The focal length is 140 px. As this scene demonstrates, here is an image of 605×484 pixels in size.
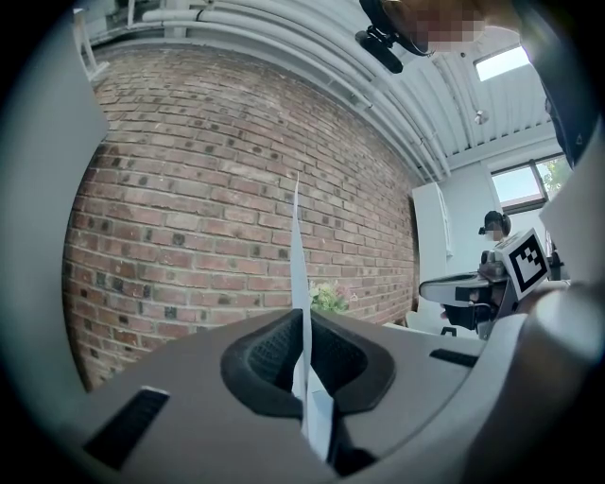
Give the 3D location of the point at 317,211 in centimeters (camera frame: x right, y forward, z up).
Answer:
(7.3, 66.8, 13.8)

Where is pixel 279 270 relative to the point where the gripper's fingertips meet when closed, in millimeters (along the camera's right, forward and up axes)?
(-93, 429, -63)

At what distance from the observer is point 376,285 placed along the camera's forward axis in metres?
0.853

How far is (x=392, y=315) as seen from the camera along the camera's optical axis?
945 millimetres

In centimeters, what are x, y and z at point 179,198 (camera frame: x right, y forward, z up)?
(-41.2, 38.8, 14.3)

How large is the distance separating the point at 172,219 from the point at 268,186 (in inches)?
14.72

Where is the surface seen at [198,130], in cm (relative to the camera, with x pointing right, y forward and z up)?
(-41.8, 42.6, 44.8)

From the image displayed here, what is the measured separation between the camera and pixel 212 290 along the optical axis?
0.414 m

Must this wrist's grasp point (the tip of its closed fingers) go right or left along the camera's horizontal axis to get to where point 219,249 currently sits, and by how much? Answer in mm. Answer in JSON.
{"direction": "left", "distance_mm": 281}

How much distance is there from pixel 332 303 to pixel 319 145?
0.824 metres

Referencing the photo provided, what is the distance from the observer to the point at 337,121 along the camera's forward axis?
0.896 m

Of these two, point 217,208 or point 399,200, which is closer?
point 217,208

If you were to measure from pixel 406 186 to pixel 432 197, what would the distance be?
36.9 centimetres

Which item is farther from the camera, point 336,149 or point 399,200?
point 399,200

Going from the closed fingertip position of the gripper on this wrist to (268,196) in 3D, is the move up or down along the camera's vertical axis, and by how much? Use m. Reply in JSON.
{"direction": "up", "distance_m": 0.231}

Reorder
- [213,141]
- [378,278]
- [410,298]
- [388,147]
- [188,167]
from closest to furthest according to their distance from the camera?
[188,167] → [213,141] → [378,278] → [410,298] → [388,147]

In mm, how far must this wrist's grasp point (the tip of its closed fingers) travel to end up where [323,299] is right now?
347

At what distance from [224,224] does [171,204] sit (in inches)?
7.77

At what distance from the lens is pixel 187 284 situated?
0.378m

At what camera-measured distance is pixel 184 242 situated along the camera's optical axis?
389 mm

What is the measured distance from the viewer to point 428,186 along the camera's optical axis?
115.3 centimetres

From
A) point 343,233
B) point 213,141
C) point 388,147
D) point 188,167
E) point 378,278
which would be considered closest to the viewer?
point 188,167

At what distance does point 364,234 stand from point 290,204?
1.656 feet

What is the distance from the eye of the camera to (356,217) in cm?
81.9

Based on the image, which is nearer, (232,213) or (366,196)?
(232,213)

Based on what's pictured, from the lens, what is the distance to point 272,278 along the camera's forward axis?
0.522 m

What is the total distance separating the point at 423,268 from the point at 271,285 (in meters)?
1.441
